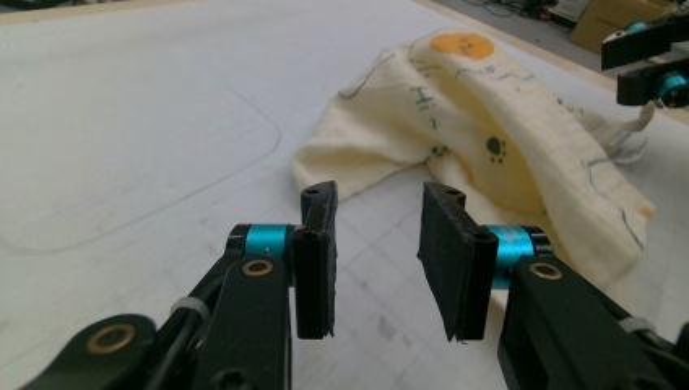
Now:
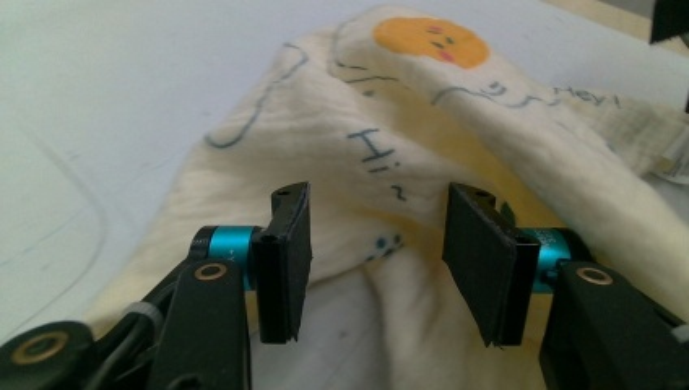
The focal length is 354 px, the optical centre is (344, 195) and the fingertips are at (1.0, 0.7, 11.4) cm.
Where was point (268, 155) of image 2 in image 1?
[370, 103]
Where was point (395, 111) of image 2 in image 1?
[440, 83]
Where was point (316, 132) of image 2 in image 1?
[394, 88]
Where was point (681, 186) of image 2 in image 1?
[621, 164]
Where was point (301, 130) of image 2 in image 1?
[387, 88]
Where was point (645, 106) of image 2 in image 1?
[600, 116]
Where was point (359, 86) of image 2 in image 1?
[422, 72]
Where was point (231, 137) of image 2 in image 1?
[352, 92]
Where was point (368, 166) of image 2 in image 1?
[418, 107]
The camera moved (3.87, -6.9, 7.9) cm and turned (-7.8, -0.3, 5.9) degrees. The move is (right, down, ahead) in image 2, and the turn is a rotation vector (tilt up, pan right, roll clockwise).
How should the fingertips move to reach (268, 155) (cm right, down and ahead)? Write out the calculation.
In image 1: (370, 103)
Lens distortion: small
Without the rotation = (370, 103) rotated by (7.8, 0.3, -5.9) degrees = (361, 47)
Parallax in y = 47 - 155 = -108 px
Pixels from centre = 47 - 195 = -148 px
Depth = (focal length × move down - pixels from centre × move ahead) / parallax = (354 × (-6.9) - (-148) × 7.9) / (-108) = (-2442.6 - (-1169.2)) / (-108) = -1273.4 / (-108) = 11.8 cm
Right of the camera = (x - centre x) × depth / focal length = (268 - 344) × 11.8 / 354 = -2.5 cm
Down from the camera = (y - centre y) × depth / focal length = (155 - 195) × 11.8 / 354 = -1.3 cm
From the fingertips = (right, down, depth) - fingertips = (-2.5, -1.3, 11.8) - (1.0, 0.7, 11.4) = (-3.5, -2.0, 0.4) cm
If I closed now, would that point be between the fingertips? no
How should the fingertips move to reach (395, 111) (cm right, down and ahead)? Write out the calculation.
In image 1: (440, 83)
Lens distortion: small
Without the rotation = (440, 83) rotated by (7.8, 0.3, -5.9) degrees = (432, 17)
Parallax in y = 17 - 111 = -94 px
Pixels from centre = 17 - 195 = -178 px
Depth = (focal length × move down - pixels from centre × move ahead) / parallax = (354 × (-6.9) - (-178) × 7.9) / (-94) = (-2442.6 - (-1406.2)) / (-94) = -1036.4 / (-94) = 11.0 cm
Right of the camera = (x - centre x) × depth / focal length = (395 - 344) × 11.0 / 354 = 1.6 cm
Down from the camera = (y - centre y) × depth / focal length = (111 - 195) × 11.0 / 354 = -2.6 cm
From the fingertips = (right, down, depth) - fingertips = (1.6, -2.6, 11.0) - (1.0, 0.7, 11.4) = (0.6, -3.3, -0.4) cm
If I closed now, would that point be between the fingertips? no
